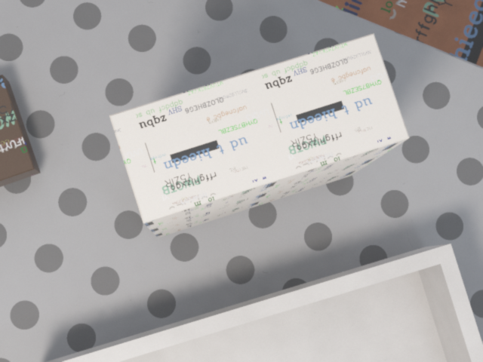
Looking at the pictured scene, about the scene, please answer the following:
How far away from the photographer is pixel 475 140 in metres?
0.743

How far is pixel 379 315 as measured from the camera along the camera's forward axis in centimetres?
72.3

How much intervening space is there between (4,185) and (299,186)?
226mm

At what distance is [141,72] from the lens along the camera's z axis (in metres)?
0.736

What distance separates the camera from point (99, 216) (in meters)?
0.724

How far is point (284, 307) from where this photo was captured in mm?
649

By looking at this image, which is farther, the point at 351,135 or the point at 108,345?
the point at 108,345

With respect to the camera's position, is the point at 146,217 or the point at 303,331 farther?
the point at 303,331

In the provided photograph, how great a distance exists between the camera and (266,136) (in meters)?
0.527

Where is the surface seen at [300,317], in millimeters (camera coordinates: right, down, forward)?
(44, 102, 720)

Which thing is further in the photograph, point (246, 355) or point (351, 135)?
point (246, 355)

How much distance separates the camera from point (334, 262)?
0.729 metres

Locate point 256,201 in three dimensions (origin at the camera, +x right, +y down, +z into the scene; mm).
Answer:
(11, 14, 671)

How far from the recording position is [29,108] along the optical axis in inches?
28.71

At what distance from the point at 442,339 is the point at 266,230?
0.154 meters

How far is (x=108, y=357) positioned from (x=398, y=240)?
238 millimetres

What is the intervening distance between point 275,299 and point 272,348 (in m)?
0.081
